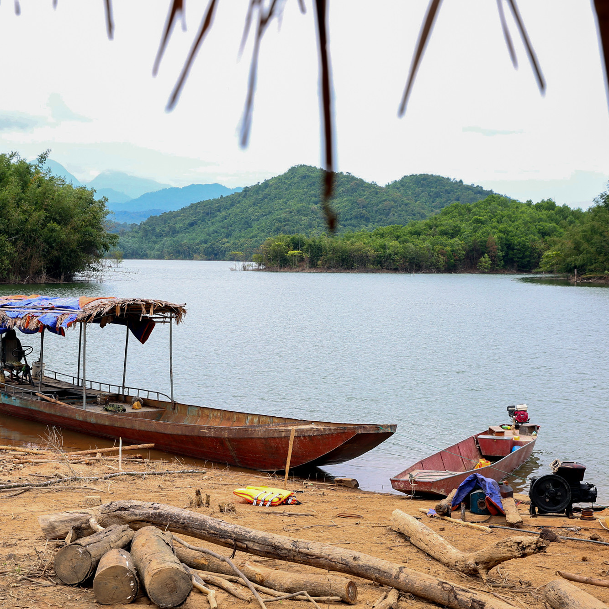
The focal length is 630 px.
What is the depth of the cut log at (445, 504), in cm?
768.0
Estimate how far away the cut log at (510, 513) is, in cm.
739.1
